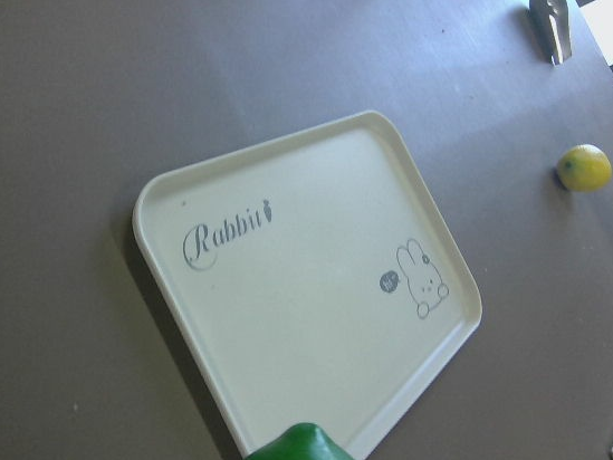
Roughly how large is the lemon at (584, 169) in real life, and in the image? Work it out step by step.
Actual size ≈ 6.8 cm
Edge pixels: (573, 147), (594, 190)
Size in the image = √((594 − 573)² + (190 − 147)²) = 48 px
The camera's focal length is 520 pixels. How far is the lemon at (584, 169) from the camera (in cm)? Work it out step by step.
Depth = focal length × actual size ÷ size in the image = 520 × 6.8 ÷ 48 = 73.7 cm
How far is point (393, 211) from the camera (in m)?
0.472
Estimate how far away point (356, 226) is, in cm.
43.3
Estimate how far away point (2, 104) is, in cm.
28.6
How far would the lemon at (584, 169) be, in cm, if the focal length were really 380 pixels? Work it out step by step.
Depth = focal length × actual size ÷ size in the image = 380 × 6.8 ÷ 48 = 53.8 cm
